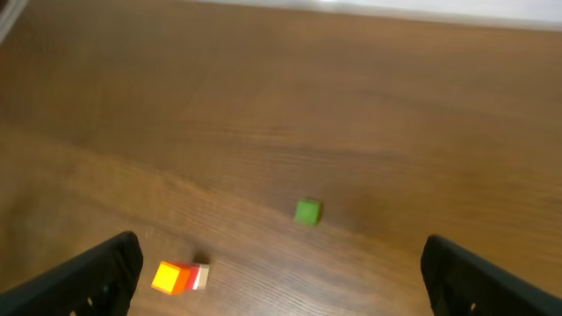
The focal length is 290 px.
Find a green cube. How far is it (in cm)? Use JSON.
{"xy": [307, 211], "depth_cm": 36.6}
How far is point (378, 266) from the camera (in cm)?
34.9
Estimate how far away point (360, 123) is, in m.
0.431
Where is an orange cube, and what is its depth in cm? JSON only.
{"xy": [169, 276], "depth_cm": 31.3}
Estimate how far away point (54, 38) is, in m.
0.653
